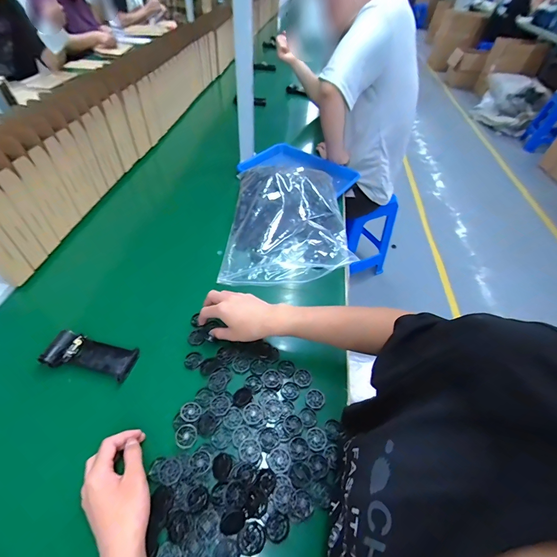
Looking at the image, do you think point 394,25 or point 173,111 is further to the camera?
point 173,111

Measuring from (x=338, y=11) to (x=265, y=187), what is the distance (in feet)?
2.18

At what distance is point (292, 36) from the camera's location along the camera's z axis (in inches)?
55.37

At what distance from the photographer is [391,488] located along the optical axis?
0.735 feet

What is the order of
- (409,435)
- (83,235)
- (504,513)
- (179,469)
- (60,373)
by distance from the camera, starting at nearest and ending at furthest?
(504,513) → (409,435) → (179,469) → (60,373) → (83,235)

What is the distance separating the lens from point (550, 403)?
17.7cm

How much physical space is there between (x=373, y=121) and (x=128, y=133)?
78.9 cm

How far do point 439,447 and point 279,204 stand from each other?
62.6 cm

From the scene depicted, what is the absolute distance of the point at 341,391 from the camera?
0.51m

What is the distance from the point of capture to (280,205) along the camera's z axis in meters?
0.75

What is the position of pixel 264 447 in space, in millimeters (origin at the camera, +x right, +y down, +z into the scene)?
(-21, 249, 443)

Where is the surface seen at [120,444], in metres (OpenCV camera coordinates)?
(-0.211, 0.222, 0.401)

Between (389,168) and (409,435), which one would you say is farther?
(389,168)

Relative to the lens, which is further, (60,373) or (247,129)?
(247,129)

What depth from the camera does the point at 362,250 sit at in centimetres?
180.2

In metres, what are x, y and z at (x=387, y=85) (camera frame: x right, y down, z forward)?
(0.341, -0.602, 0.936)

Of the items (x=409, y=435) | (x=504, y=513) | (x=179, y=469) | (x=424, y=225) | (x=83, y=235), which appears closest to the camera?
(x=504, y=513)

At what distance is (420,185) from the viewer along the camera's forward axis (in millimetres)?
2480

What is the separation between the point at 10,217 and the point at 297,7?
1409mm

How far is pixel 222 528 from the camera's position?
1.219 ft

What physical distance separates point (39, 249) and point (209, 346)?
1.477ft

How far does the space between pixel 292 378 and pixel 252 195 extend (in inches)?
18.78

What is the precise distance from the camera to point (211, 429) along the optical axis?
45.9 centimetres
